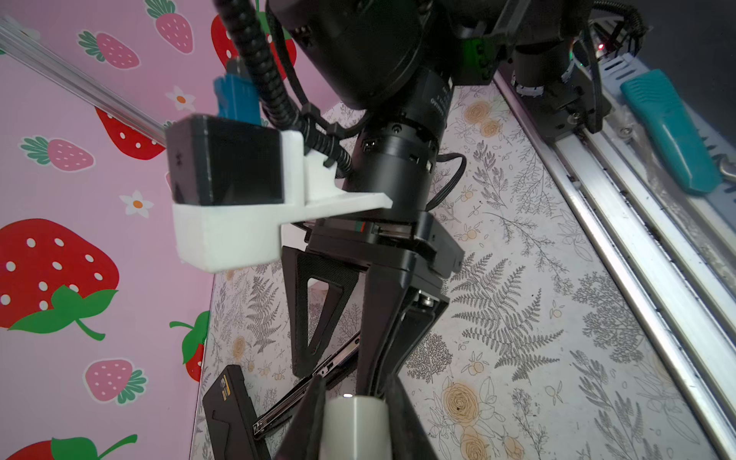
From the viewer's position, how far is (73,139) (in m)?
0.54

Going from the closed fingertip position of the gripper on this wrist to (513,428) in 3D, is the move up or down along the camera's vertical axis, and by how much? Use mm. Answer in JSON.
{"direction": "down", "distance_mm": 130}

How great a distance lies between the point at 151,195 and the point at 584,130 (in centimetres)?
85.3

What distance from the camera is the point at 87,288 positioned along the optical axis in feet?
1.58

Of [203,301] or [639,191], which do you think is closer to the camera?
[639,191]

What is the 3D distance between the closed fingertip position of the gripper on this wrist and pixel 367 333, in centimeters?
3.5

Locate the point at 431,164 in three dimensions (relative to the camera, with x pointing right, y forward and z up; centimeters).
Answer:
(4.6, 16.1, 4.5)

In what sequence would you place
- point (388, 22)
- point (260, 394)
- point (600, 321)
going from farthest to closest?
point (260, 394)
point (600, 321)
point (388, 22)

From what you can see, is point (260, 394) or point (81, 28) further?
point (81, 28)

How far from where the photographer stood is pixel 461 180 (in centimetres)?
38.5

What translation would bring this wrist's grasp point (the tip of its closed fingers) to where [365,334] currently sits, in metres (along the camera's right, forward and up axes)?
(0.005, 0.034, 0.008)

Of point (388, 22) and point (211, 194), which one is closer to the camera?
point (211, 194)

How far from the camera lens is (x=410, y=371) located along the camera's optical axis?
337mm

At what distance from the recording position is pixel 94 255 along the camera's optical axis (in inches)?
20.02

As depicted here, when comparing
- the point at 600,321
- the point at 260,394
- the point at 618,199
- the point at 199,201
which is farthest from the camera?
the point at 260,394

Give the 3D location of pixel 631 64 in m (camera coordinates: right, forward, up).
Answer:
(0.334, 0.314, 0.201)

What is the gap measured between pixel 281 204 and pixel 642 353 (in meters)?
0.34

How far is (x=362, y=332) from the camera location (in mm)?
129

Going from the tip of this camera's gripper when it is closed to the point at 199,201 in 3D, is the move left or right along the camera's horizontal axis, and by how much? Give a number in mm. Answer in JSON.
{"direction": "left", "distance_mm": 46}

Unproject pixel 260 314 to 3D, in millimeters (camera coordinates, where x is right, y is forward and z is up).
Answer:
(-199, 526, -139)

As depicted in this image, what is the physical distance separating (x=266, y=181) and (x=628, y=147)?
0.40 metres

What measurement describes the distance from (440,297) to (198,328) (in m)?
0.67

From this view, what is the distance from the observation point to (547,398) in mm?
260

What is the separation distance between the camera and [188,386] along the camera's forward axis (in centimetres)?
56.6

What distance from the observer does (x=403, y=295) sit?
117mm

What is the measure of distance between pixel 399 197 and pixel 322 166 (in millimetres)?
47
